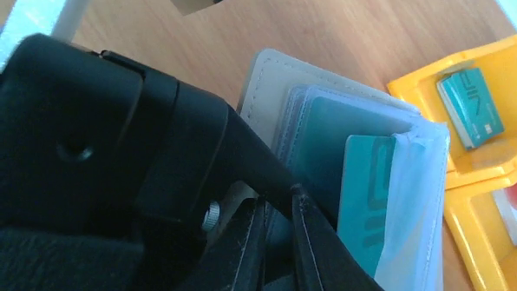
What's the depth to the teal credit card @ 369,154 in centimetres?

Approx. 10.9 cm.

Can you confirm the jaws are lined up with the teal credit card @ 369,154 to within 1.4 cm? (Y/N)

N.

